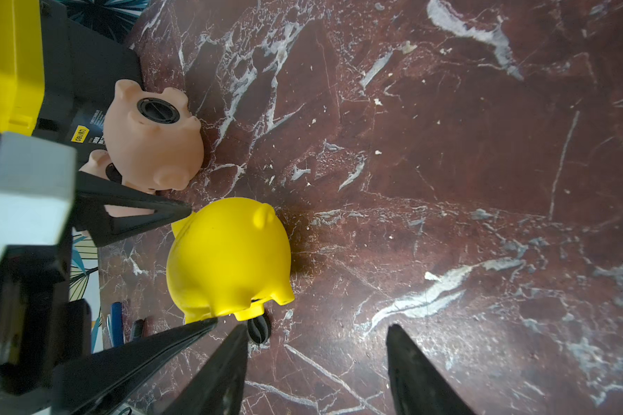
<question>Euclidean distance, fingertips → the yellow piggy bank located at (229,258), in m? Number only.</question>
<answer>0.105</answer>
